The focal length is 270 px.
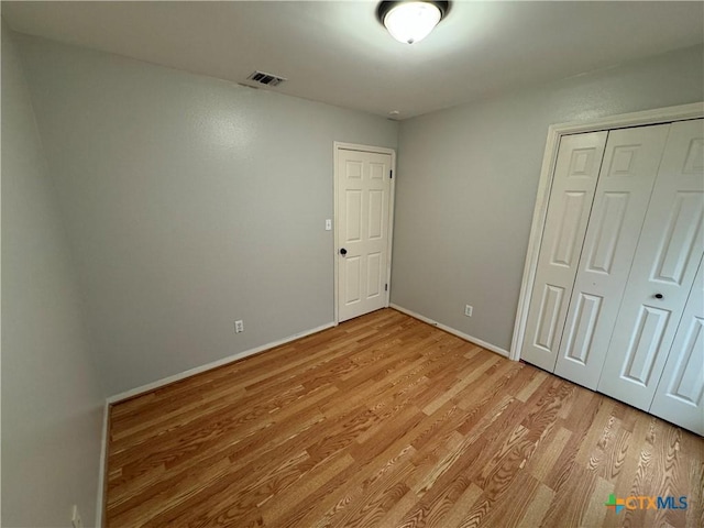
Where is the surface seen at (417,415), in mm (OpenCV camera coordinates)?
(476, 1101, 1969)

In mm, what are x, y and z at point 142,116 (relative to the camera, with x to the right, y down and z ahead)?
(-1414, -998, 1825)

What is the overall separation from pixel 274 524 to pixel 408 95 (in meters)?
3.07

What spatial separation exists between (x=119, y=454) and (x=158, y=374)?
2.03ft

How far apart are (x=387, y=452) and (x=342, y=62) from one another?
2.52 meters

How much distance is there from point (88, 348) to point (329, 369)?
1.73 metres

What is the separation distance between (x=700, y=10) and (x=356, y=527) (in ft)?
9.51

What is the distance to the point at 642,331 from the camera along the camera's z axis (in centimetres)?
193

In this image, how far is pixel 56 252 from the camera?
1503 millimetres

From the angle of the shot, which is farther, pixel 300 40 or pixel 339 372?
pixel 339 372

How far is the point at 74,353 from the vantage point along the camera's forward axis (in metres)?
1.49

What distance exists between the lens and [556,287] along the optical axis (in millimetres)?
2297

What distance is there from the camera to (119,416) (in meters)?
1.94

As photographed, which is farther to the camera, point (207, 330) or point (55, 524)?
point (207, 330)

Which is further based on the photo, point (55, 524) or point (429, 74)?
point (429, 74)

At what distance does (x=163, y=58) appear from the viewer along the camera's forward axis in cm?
174

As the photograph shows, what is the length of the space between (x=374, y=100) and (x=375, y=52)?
35.6 inches

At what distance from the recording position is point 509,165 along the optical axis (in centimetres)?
238

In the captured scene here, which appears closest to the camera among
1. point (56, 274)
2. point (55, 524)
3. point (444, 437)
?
point (55, 524)

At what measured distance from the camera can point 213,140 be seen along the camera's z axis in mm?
2105

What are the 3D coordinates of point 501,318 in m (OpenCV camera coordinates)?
(1.46, 0.53, 2.64)

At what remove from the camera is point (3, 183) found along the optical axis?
102cm

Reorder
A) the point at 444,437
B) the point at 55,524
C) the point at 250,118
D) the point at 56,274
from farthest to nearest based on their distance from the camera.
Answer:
the point at 250,118
the point at 444,437
the point at 56,274
the point at 55,524
